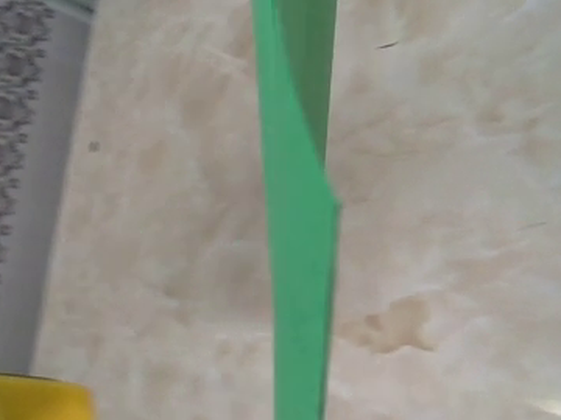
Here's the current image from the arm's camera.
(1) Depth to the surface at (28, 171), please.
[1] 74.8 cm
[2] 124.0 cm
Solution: [1] 74.8 cm
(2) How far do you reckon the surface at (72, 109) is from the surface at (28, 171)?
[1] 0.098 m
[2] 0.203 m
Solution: [1] 0.098 m
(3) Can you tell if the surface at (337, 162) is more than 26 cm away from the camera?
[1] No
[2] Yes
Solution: [2] Yes
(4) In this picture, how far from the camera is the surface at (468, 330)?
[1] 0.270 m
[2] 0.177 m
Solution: [1] 0.270 m
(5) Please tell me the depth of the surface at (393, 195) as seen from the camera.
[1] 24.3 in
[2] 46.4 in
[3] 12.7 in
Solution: [3] 12.7 in
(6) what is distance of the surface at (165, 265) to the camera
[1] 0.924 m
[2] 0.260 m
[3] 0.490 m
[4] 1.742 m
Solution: [3] 0.490 m
